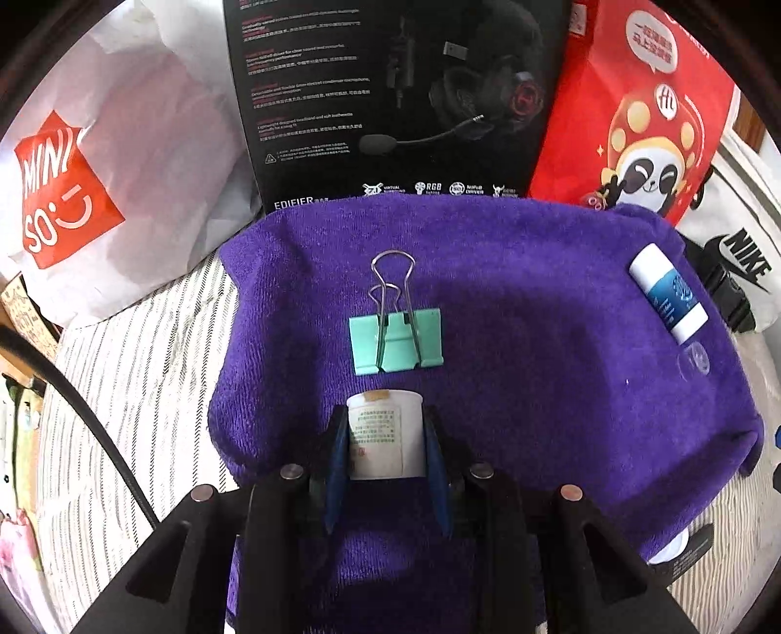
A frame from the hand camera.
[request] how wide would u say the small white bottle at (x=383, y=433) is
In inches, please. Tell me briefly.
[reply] Just about 1.0 inches.
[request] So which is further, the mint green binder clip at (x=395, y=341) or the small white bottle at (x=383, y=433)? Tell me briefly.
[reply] The mint green binder clip.
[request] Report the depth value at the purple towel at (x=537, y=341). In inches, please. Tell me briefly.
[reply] About 5.8 inches.
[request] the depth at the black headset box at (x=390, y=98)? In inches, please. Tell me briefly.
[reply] I'd say 5.3 inches.
